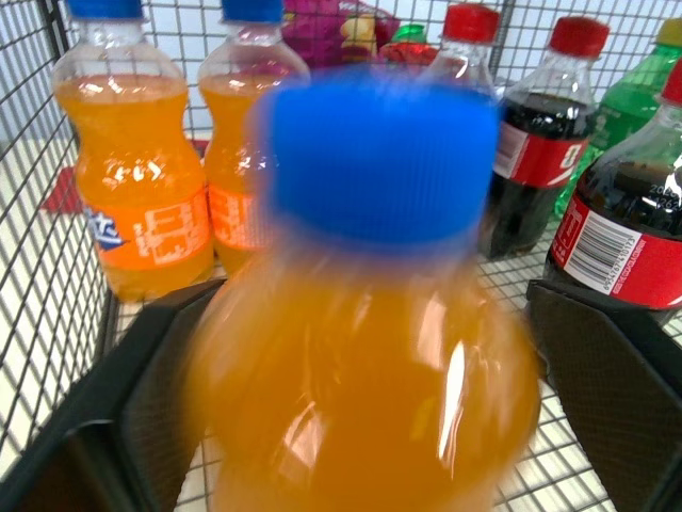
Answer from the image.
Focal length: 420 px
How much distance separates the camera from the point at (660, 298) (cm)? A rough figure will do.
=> ~19 cm
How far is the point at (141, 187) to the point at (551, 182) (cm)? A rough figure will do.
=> ~25 cm
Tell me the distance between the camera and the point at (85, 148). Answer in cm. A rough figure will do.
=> ~21 cm
